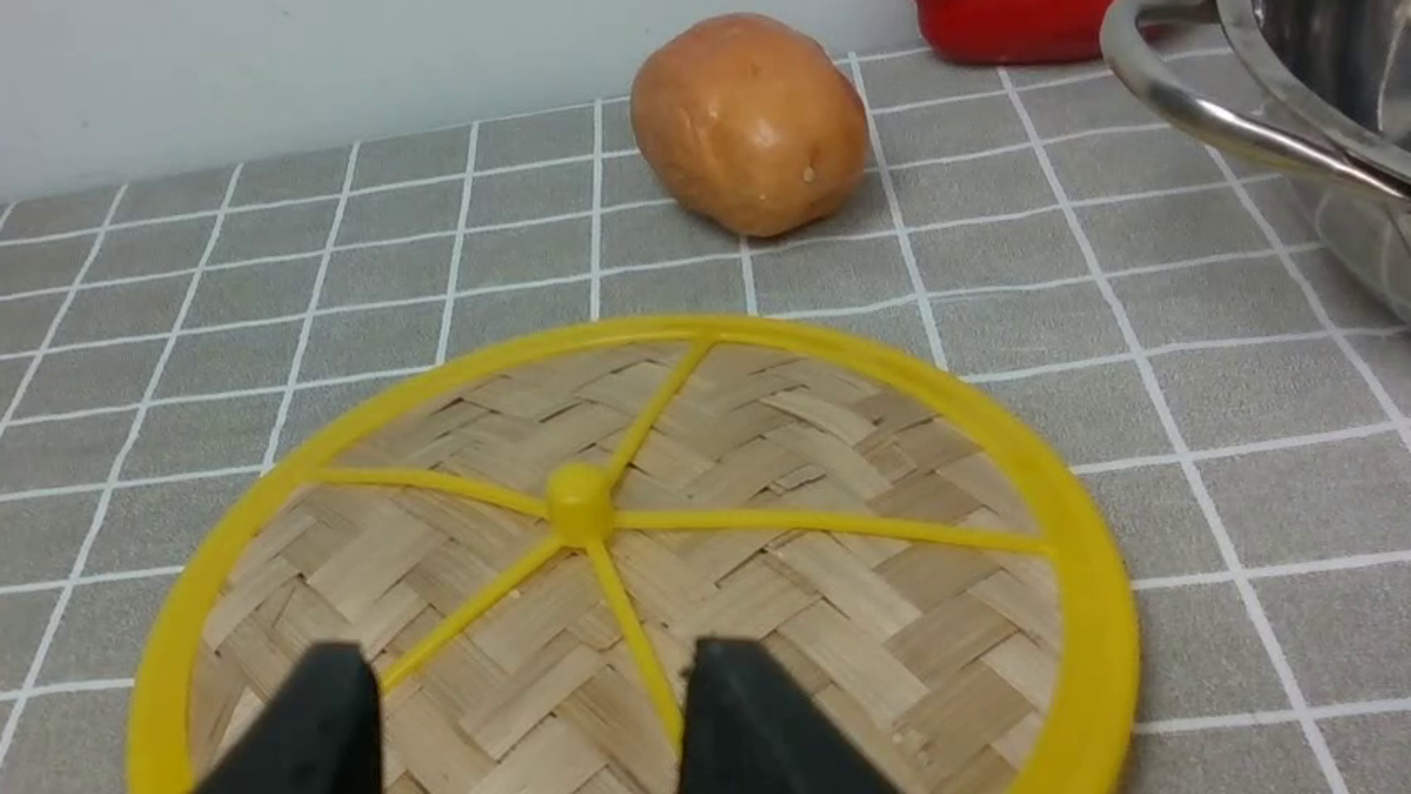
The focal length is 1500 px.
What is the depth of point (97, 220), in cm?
57.7
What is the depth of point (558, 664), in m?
0.298
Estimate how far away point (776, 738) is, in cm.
9.7
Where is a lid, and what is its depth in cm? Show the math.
Pixel: (756, 491)
Edges: (148, 636), (1140, 636)
Span in pixels = 1140 - 148 = 992 px
Physical span ≈ 21.7 cm
Depth = focal length × physical span / span in pixels = 1500 × 21.7 / 992 = 32.8 cm
